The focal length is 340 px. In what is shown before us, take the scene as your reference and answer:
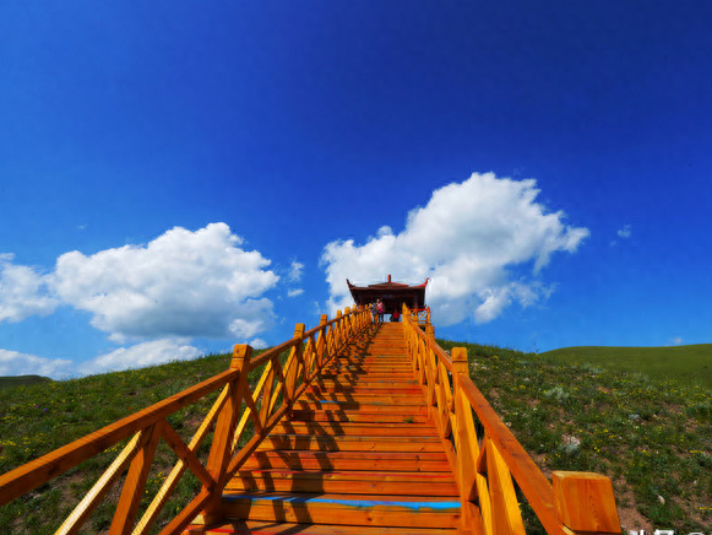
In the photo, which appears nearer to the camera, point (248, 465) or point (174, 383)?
point (248, 465)

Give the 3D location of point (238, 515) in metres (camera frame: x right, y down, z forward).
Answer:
(-1.14, 2.57, 3.81)

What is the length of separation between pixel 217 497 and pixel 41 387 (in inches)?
420

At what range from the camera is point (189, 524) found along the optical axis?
3606mm

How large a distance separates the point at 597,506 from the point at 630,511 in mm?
5711

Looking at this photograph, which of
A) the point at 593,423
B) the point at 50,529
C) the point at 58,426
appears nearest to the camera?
the point at 50,529

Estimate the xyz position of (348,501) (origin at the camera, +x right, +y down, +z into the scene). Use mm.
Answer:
(-16, 2400, 3627)

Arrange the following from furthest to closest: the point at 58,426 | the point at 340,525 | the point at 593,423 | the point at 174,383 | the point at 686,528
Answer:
the point at 174,383 → the point at 58,426 → the point at 593,423 → the point at 686,528 → the point at 340,525

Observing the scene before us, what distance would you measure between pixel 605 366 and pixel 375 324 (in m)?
11.3

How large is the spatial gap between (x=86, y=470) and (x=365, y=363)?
5.83 m

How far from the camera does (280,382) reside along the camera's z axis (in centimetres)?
588

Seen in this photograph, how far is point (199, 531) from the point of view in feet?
11.2

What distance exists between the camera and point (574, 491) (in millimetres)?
1203

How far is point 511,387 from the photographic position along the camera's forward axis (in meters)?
8.88

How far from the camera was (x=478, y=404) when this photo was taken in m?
2.67

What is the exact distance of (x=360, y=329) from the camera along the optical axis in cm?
1597

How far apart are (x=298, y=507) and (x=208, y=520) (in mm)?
842

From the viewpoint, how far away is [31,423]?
27.6 feet

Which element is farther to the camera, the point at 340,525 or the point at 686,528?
the point at 686,528

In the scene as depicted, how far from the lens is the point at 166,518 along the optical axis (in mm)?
5322

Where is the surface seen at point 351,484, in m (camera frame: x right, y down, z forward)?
(0.01, 2.50, 4.06)

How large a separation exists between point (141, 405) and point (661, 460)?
11.1 metres

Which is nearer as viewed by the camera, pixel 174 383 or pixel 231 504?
pixel 231 504
